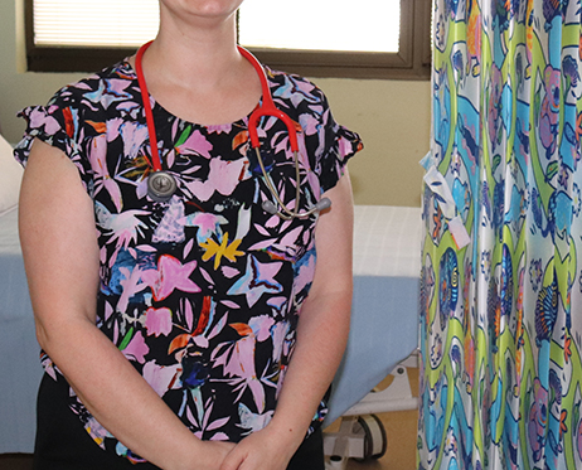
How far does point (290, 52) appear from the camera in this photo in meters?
4.16

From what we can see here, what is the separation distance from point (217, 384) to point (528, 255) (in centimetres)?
55

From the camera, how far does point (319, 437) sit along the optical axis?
144cm

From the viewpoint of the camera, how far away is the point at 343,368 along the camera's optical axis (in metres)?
2.33

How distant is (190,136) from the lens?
128cm

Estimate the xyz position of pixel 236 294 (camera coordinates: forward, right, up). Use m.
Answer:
(1.29, -0.07, -0.08)

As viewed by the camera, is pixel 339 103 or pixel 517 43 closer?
pixel 517 43

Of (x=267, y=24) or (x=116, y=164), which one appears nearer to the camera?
(x=116, y=164)

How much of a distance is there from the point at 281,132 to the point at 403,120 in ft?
9.12

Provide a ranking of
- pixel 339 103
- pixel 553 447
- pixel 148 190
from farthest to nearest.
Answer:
1. pixel 339 103
2. pixel 553 447
3. pixel 148 190

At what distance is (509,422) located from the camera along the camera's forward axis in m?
1.63

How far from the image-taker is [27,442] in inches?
94.4

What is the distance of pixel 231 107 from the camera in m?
1.34

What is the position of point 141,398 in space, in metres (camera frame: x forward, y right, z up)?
(1.25, -0.19, -0.21)

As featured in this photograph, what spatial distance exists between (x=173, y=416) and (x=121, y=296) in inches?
6.6

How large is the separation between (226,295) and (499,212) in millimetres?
522

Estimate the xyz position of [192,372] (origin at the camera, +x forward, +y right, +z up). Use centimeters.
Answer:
(129, -13, -18)

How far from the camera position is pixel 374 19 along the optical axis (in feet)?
13.6

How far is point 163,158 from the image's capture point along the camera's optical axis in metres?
1.27

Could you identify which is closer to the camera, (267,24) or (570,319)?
(570,319)

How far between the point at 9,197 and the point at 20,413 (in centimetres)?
75

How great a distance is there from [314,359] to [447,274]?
1.19 ft

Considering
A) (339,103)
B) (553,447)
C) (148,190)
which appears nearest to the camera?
(148,190)
